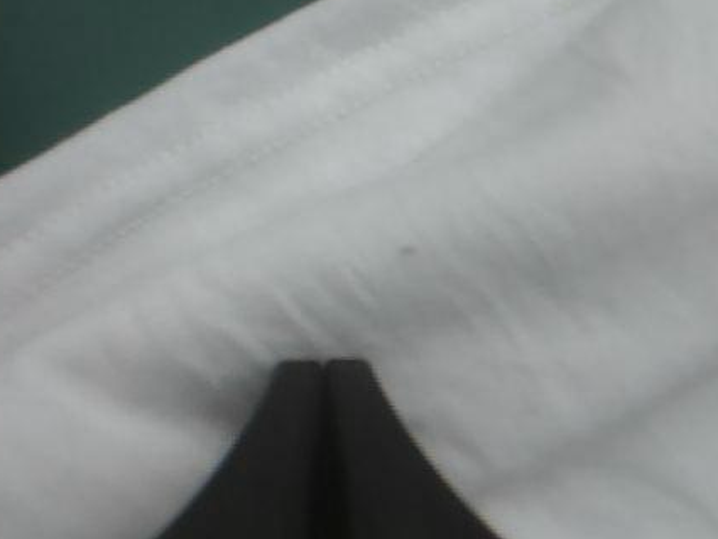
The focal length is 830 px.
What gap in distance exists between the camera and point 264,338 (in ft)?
0.395

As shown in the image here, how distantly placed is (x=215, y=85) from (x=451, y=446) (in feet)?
0.212

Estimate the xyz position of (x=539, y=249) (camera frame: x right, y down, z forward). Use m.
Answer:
(0.027, -0.003, 0.127)

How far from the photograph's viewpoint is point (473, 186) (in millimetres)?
126

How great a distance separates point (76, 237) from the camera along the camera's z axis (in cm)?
12.1

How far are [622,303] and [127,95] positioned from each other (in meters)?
0.082

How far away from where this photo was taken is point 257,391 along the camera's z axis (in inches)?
4.78

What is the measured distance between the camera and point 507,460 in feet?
0.421

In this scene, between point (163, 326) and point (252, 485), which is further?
point (163, 326)

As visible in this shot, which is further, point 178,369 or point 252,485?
point 178,369

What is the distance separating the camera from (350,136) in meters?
0.128

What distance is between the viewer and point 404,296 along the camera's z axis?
12.4 cm

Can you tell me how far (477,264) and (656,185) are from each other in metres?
0.031

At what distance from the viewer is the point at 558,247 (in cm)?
12.8

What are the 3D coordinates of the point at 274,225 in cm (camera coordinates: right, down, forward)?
(-1.3, -0.7, 12.3)

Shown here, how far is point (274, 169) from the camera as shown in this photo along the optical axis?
0.413 feet

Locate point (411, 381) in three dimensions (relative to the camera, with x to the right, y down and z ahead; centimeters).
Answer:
(0.8, 1.6, 12.6)

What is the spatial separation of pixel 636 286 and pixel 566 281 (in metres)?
0.011

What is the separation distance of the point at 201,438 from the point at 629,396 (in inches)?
2.55
